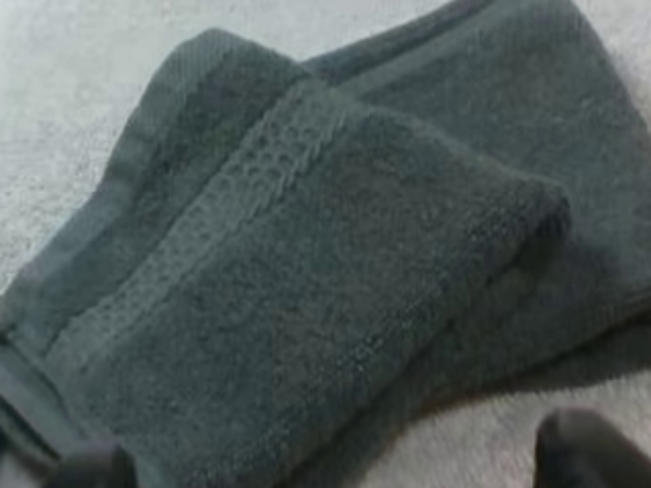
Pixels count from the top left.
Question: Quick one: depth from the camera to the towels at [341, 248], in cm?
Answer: Its depth is about 35.0 cm.

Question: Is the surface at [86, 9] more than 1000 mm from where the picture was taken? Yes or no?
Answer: no

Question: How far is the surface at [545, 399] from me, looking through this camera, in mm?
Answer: The depth is 357 mm.

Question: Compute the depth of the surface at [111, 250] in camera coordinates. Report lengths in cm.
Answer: Roughly 39.7 cm from the viewpoint.

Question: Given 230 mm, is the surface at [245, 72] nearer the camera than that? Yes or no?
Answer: no

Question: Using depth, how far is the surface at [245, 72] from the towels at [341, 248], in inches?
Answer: Somewhere around 3.3 in.

